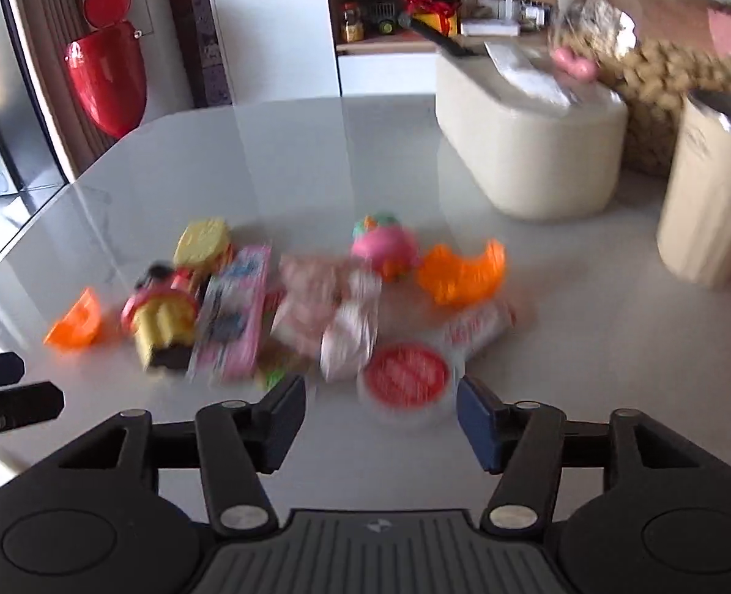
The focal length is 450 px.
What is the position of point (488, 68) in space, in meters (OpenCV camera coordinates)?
(0.115, -0.213, 0.375)

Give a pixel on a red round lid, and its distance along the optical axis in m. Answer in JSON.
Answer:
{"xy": [405, 377], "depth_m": 0.252}

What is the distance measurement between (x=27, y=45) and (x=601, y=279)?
172.3cm

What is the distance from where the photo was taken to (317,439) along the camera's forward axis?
0.243 m

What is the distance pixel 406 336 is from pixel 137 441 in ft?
0.692

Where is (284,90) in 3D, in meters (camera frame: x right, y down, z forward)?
(-0.297, -0.746, 1.505)

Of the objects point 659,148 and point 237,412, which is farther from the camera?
point 659,148

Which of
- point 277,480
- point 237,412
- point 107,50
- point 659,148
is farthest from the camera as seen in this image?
point 107,50

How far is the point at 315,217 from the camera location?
1.291 ft

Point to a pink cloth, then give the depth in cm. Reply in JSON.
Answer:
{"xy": [331, 309], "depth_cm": 26.8}

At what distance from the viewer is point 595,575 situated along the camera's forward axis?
0.043 m

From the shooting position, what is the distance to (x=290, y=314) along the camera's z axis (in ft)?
0.879

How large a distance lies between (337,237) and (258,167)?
17.5cm

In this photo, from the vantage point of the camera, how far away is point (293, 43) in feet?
4.513

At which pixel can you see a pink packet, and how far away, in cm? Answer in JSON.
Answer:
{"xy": [233, 319], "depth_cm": 28.7}

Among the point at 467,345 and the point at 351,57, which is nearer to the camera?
the point at 467,345

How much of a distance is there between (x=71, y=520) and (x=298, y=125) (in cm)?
56.3

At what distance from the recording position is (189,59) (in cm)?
156.7

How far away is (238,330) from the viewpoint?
0.280m

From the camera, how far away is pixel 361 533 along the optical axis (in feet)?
0.179
